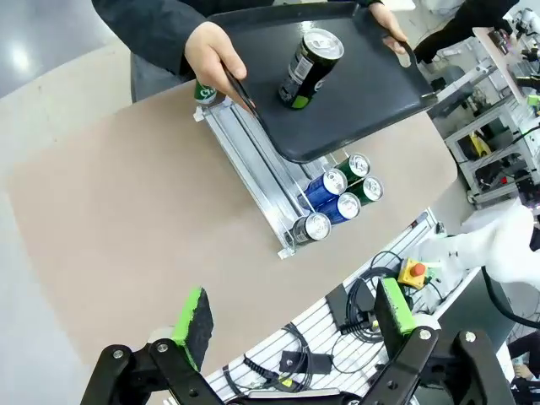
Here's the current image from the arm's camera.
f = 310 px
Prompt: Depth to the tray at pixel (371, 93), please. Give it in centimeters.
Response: 50.6

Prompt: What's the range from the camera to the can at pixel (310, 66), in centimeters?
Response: 37.0

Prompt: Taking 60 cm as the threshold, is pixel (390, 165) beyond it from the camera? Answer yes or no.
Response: yes

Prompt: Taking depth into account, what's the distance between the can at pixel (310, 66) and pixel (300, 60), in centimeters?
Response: 1.6

